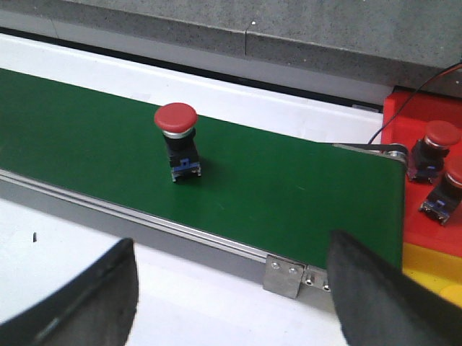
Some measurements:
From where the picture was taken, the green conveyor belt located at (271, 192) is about 35.1 centimetres away.
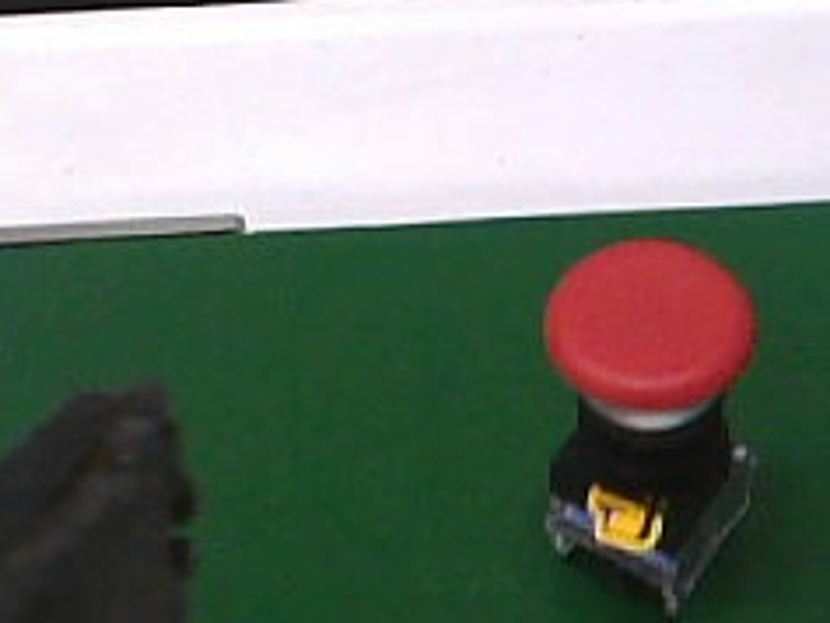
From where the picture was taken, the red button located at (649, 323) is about 33.2 centimetres away.
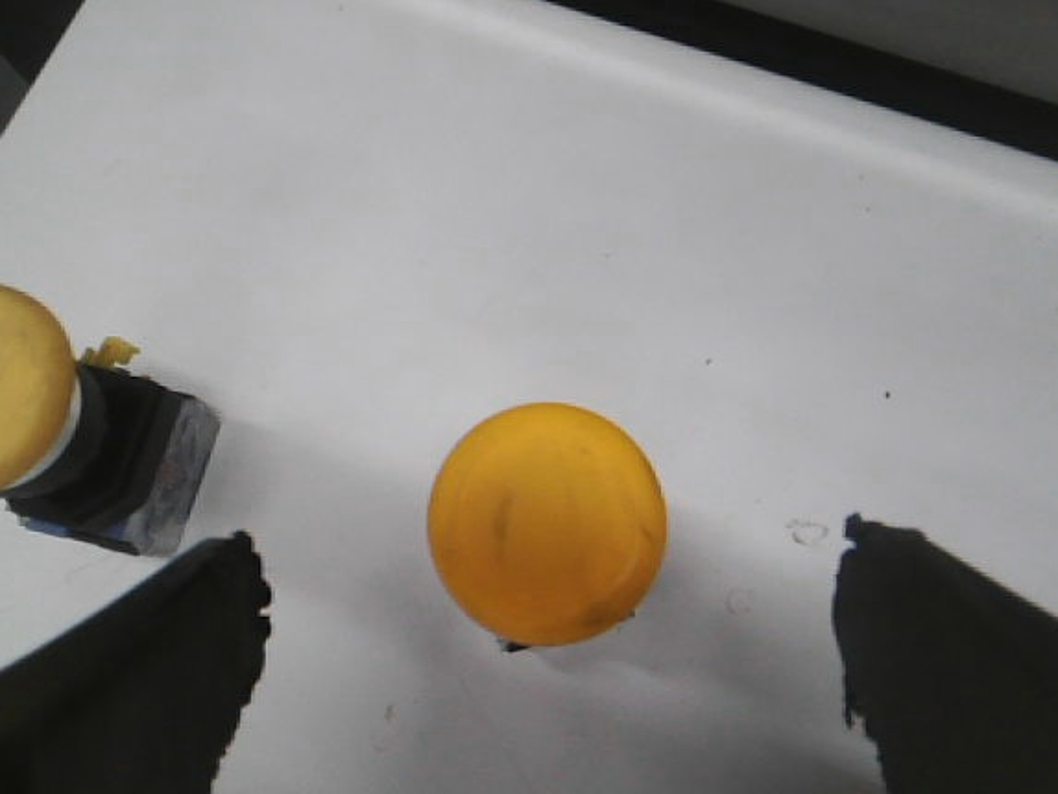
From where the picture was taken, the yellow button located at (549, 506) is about 14.2 centimetres away.
